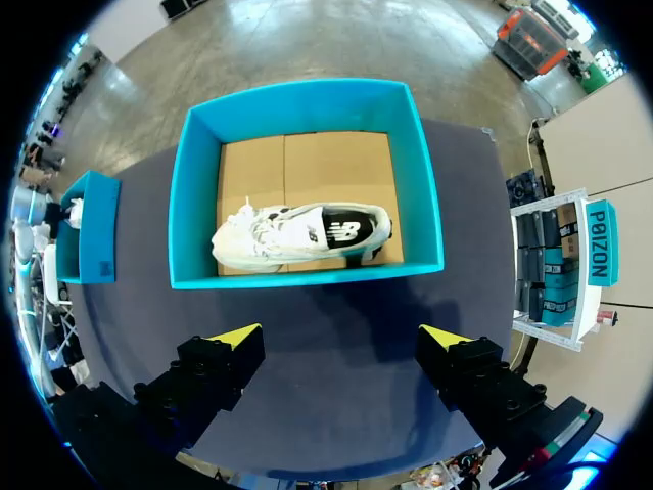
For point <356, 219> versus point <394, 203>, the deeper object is point <394, 203>.
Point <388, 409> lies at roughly 35.9 cm from the camera.
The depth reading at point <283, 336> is 37.6 cm.
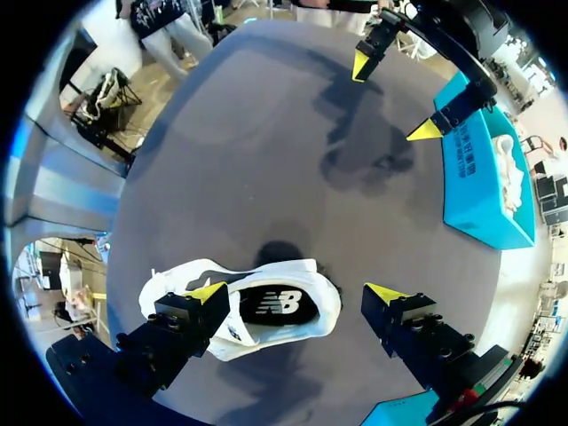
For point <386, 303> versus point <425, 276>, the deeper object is point <425, 276>.
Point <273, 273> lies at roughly 18.5 cm from the camera.
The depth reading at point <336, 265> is 26.2 cm.
